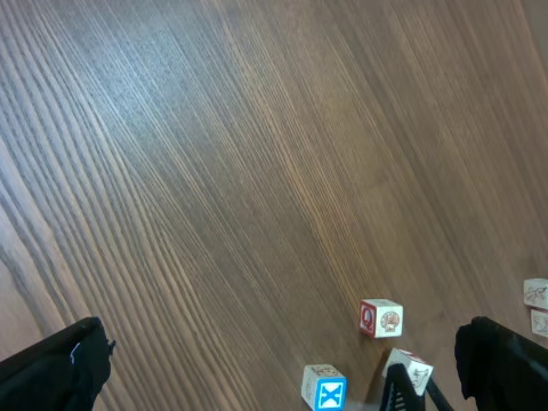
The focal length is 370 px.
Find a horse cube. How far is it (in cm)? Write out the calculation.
Location: (377, 308)
Endpoints: (361, 318), (402, 318)
Span in the image = 402 - 361 = 41 px
Real span ≈ 3.9 cm
Depth = focal length · real span / span in the image = 370 · 3.9 / 41 = 35.2 cm
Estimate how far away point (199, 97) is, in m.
0.323
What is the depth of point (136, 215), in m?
0.305
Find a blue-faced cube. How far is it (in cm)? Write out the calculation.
Location: (324, 386)
Endpoints: (301, 387), (347, 387)
Span in the image = 347 - 301 = 46 px
Real span ≈ 4.2 cm
Depth = focal length · real span / span in the image = 370 · 4.2 / 46 = 33.8 cm
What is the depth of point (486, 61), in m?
0.442
